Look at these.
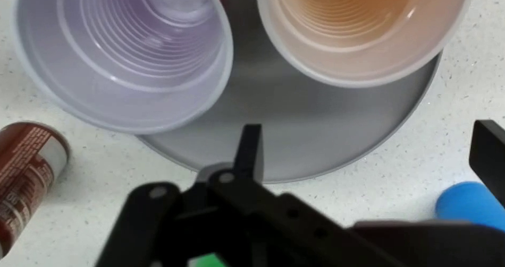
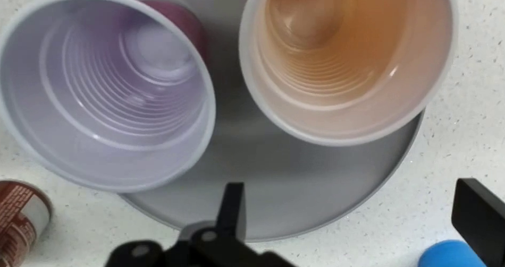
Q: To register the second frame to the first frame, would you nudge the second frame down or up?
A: up
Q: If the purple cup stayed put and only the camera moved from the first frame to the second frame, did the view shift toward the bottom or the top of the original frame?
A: the top
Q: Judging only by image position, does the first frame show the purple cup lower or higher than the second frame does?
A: higher
